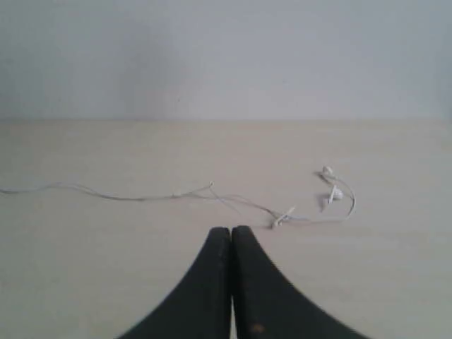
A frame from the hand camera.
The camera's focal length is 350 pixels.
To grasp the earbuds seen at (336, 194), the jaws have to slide right.
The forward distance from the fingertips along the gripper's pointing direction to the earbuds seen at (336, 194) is 12.9 in.
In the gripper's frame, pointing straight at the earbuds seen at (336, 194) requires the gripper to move down.
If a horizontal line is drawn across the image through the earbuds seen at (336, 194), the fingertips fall below it.
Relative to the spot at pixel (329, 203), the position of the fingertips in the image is lower.
